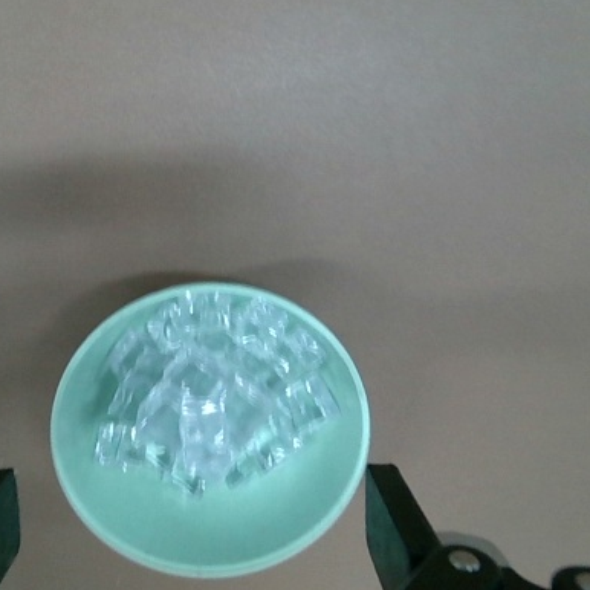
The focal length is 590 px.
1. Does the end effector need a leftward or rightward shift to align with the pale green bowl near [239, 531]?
right
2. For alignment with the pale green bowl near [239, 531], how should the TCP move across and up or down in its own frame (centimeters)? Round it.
right by 2 centimetres, then down by 8 centimetres
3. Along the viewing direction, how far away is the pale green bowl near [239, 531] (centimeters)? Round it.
27 centimetres
